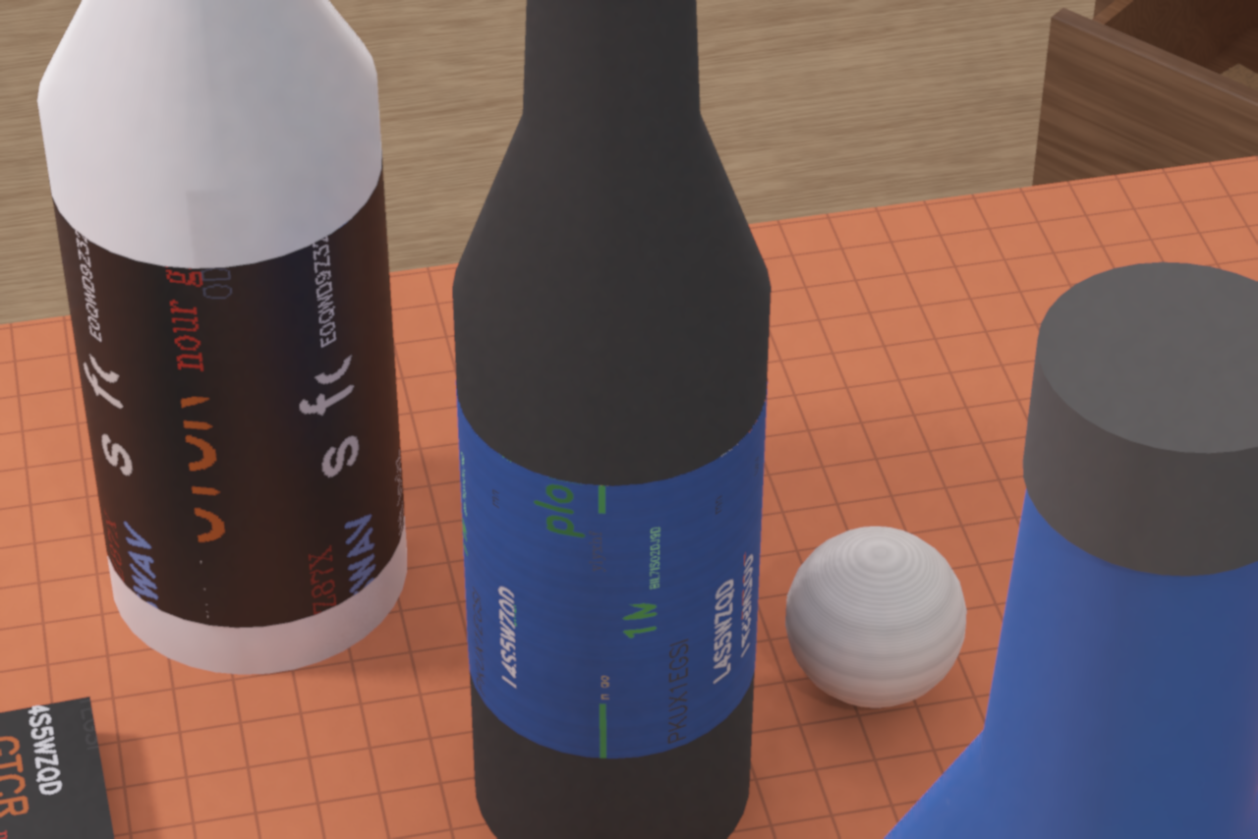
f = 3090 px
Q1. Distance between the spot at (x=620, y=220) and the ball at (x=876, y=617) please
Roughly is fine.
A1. 15 cm

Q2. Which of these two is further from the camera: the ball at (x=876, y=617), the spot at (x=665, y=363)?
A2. the ball at (x=876, y=617)

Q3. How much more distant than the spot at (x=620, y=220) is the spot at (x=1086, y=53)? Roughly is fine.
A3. 116 cm

